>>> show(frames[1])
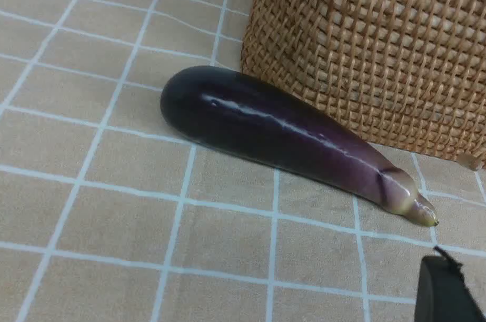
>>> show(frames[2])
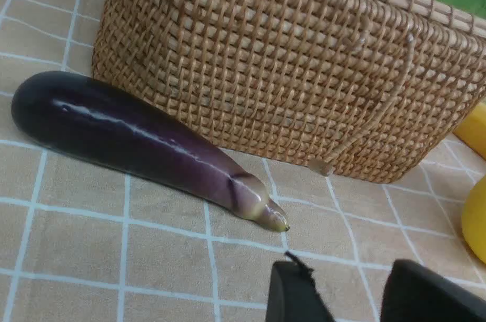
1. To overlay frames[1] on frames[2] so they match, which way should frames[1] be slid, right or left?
Left.
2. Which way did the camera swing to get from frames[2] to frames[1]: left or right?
Left.
